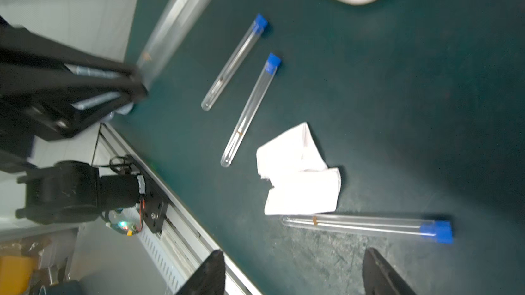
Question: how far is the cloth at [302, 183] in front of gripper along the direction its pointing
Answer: 136 millimeters.

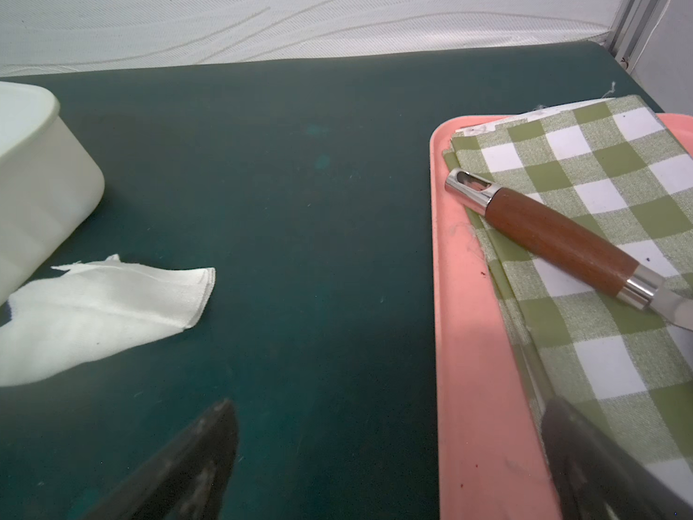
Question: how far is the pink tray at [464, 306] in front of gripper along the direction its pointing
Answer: 80 millimeters.

